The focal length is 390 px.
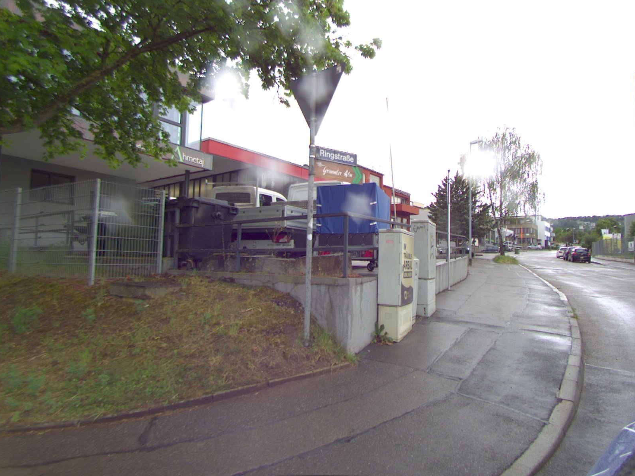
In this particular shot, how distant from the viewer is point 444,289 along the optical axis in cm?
1021

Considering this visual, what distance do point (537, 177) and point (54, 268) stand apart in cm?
3996

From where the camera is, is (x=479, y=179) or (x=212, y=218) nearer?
(x=212, y=218)

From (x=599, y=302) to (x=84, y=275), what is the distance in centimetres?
1155

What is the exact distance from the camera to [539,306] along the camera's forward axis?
8384 millimetres

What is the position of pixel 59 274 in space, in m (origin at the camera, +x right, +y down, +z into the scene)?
(-4.18, 0.57, 6.42)

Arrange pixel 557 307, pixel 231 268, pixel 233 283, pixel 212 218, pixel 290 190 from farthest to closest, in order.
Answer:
pixel 290 190 > pixel 557 307 > pixel 212 218 > pixel 231 268 > pixel 233 283

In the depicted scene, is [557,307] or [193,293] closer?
[193,293]

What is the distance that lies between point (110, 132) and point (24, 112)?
6.21 feet

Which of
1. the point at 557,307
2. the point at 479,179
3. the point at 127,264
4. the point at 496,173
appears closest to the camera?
the point at 127,264

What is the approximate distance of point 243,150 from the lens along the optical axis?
2547cm

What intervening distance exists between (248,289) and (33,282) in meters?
3.74

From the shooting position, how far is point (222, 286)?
5379mm

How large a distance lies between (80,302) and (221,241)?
2.38 meters

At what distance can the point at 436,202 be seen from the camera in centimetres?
4134

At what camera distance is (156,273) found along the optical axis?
21.5ft

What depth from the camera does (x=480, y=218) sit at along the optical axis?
4080 cm

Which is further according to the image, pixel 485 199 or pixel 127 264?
pixel 485 199

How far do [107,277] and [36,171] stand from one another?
44.5ft

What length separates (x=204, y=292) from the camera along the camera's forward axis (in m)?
5.14

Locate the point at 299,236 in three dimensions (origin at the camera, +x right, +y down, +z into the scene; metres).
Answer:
(-0.40, -0.04, 8.87)

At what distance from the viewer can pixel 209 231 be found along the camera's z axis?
688 centimetres

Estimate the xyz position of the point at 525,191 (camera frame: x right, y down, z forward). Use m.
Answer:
(20.35, -4.36, 38.36)
